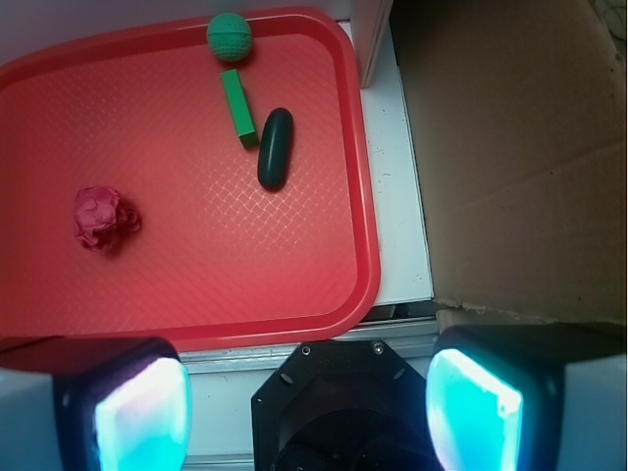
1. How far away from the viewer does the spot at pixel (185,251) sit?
Roughly 29.4 centimetres
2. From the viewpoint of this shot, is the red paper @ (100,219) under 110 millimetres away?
No
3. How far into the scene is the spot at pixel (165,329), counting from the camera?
Roughly 28.7 centimetres
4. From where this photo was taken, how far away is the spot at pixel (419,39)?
Roughly 25.0 centimetres
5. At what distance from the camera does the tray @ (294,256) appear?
Roughly 29.3 centimetres
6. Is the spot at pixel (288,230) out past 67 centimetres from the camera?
No
